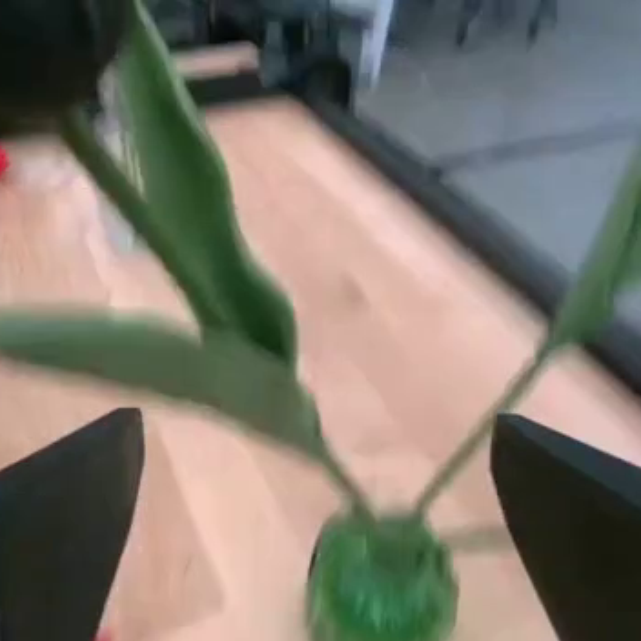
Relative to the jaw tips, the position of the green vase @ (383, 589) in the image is lower.
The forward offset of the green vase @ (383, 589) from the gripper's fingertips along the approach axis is 0.095 m.
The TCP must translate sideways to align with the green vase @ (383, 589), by 0.038 m right.
